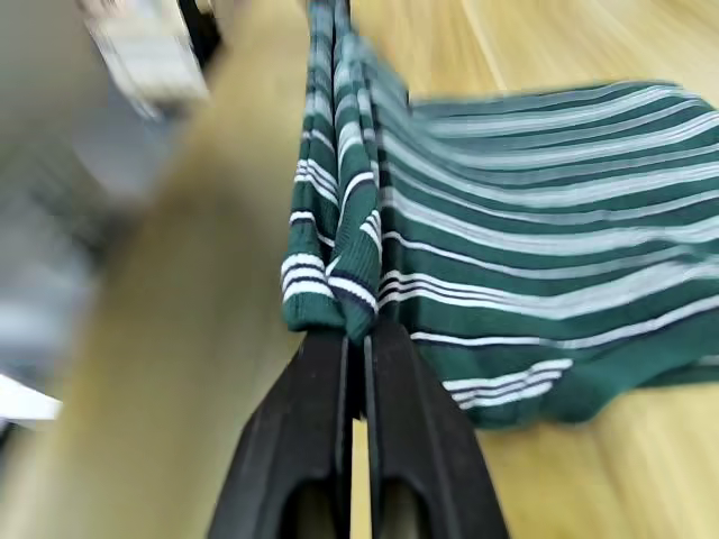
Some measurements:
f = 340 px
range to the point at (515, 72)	292 millimeters
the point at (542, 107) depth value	244 millimeters
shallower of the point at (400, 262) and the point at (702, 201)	the point at (400, 262)
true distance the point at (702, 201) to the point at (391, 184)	163 millimeters
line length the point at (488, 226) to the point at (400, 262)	55 millimeters
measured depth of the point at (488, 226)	170 millimeters
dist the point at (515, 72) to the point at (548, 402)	287 millimeters
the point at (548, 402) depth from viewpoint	130 millimeters
